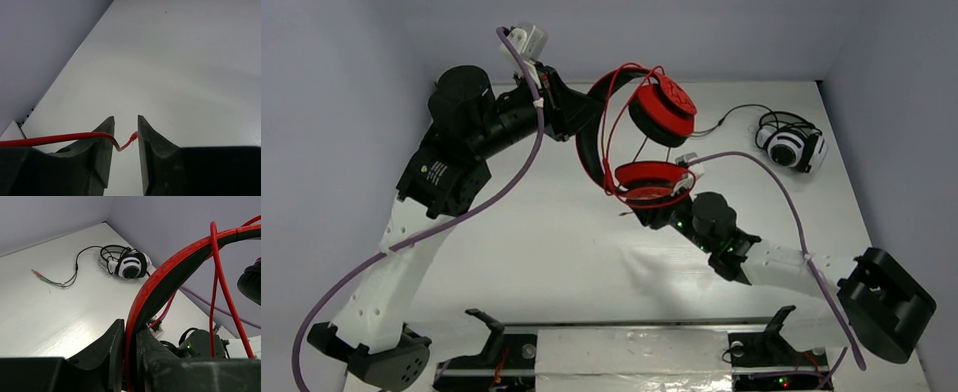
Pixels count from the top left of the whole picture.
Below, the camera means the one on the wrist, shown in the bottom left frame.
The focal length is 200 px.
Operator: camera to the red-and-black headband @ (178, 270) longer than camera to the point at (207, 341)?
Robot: no
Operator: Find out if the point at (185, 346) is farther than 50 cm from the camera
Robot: no
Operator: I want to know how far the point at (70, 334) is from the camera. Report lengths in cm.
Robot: 59.4 cm
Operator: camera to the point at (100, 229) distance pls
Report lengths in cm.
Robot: 92.8 cm
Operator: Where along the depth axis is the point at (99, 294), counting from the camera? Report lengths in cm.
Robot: 71.9 cm
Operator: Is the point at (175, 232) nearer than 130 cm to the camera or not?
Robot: yes
